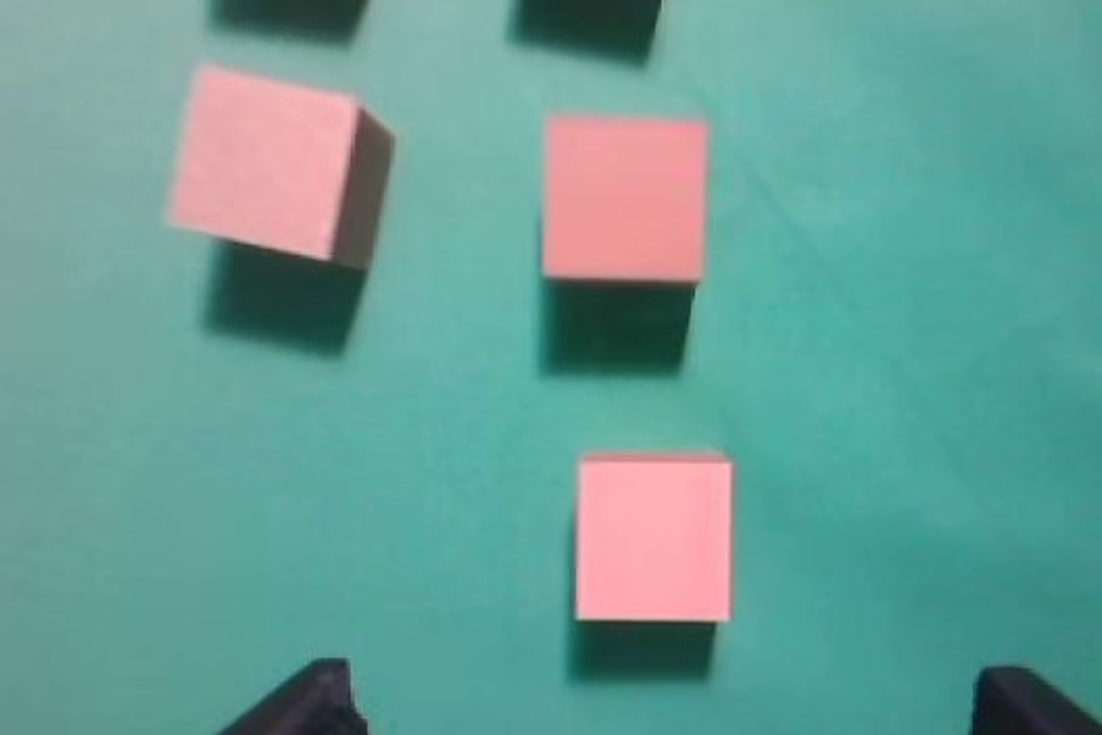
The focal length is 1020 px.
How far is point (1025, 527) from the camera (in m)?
0.221
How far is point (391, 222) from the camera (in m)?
0.214
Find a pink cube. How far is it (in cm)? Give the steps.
Pixel: (284, 163)
Endpoints: (265, 248), (301, 87)
Apparent size = sqrt((301 - 265)**2 + (248 - 87)**2) = 165 px
Physical size ~ 3.0 cm
Distance from the camera = focal length * physical size / apparent size = 1020 * 3.0 / 165 = 18.5 cm
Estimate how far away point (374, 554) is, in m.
0.216
